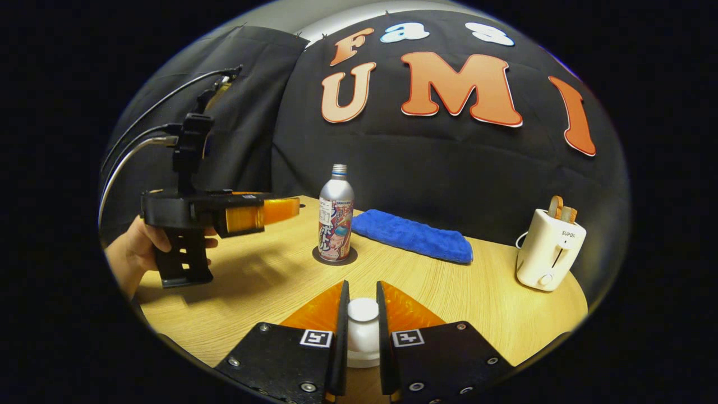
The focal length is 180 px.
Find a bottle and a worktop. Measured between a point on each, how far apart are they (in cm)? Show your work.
Bottle: at (336, 214), depth ≈ 29.5 cm
Worktop: at (477, 303), depth ≈ 20.4 cm
Offset in the image plane ≈ 28.3 cm
Depth offset = 29.5 - 20.4 = 9.1 cm
Total distance = √(offset in the image plane² + depth offset²) = √(28.3² + 9.1²) = 29.7 cm
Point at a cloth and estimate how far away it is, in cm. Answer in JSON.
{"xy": [413, 234], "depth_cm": 44.3}
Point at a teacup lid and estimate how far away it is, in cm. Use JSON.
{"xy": [363, 309], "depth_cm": 10.8}
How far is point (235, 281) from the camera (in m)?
0.218
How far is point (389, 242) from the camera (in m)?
0.423
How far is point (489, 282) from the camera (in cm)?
25.4
